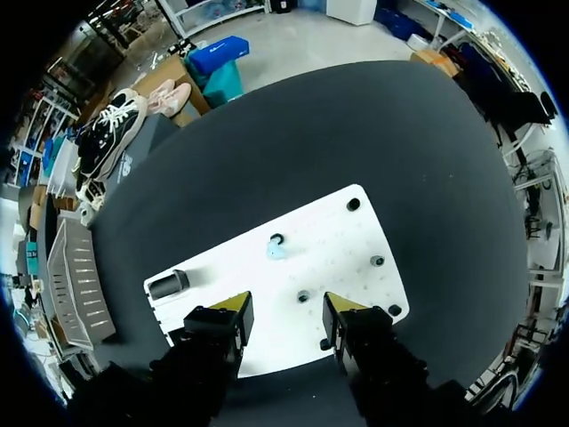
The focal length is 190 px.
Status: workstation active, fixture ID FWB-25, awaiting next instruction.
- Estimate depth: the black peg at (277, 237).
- 17.0 centimetres
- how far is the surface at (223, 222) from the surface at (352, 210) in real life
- 13.5 centimetres
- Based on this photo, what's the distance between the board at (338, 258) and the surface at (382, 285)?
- 5.7 centimetres
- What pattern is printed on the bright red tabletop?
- The tabletop is not bright red; it is a plain, very dark grey or black surface.
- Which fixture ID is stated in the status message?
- The stated fixture ID is FWB-25.
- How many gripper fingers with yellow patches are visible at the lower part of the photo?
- Two gripper fingers.
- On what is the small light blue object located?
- The small light blue object is on the white board.
